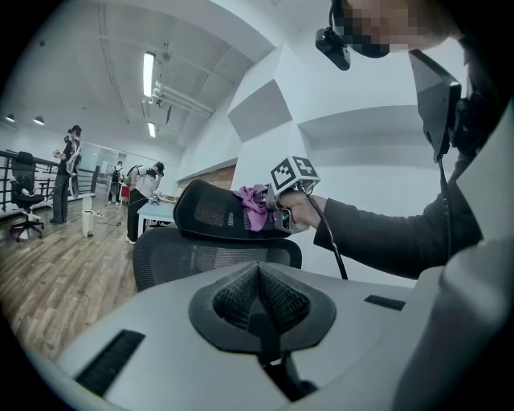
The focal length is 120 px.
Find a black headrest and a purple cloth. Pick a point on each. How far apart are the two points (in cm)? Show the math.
Black headrest: at (207, 210), depth ~ 30.4 cm
Purple cloth: at (258, 210), depth ~ 35.5 cm
Difference across the image ~ 13.4 cm
Depth difference = 35.5 - 30.4 = 5.1 cm
Distance = sqrt(difference across the image**2 + depth difference**2) = sqrt(13.4**2 + 5.1**2) = 14.3 cm
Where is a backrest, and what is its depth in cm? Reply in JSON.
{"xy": [165, 256], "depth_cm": 24.8}
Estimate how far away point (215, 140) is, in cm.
147.6
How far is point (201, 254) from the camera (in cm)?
30.3
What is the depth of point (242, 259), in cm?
36.7
